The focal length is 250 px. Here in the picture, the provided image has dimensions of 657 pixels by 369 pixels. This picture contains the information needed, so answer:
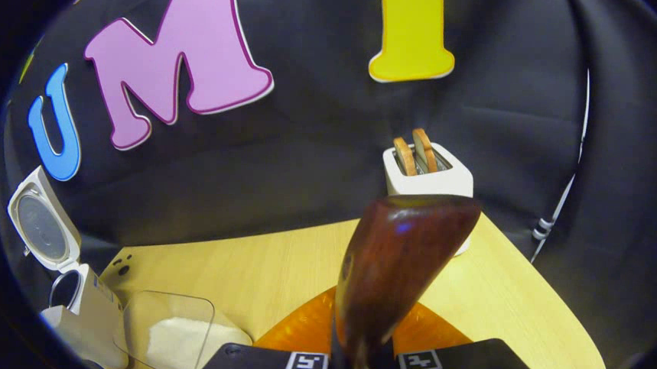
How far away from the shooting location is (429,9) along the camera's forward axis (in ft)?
0.89

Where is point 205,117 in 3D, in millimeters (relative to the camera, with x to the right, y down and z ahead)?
(-214, -129, 371)

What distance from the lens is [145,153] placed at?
15.44 inches

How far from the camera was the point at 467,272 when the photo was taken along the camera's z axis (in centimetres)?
32.1

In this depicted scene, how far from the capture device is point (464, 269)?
330 millimetres

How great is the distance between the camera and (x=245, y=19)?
0.27 meters

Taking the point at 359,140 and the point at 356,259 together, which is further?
the point at 359,140

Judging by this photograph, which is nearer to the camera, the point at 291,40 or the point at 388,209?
the point at 388,209

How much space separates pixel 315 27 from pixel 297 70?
0.08 metres

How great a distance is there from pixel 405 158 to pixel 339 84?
171mm

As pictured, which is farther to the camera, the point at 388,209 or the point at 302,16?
the point at 302,16

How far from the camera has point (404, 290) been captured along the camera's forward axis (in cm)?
5.9

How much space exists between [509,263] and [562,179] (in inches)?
11.35

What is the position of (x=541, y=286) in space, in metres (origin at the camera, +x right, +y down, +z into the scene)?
(0.313, 0.178, 0.233)

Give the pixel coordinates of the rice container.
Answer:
(176, 341)

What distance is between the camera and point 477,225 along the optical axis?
1.347ft

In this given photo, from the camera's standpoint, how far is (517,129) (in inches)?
14.44

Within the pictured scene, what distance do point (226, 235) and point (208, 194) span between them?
0.15 meters
